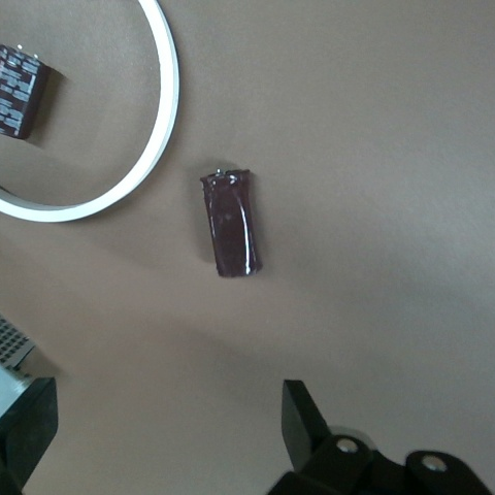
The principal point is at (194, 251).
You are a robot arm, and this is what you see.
Q1. hey, could you tell me where the dark brown cylindrical electrolytic capacitor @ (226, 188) is compared to the gripper's fingertips? i'd like x, y, z in centimetres, with the camera's axes being x right, y down, z forward.
A1. (2.9, -10.0, 7.0)

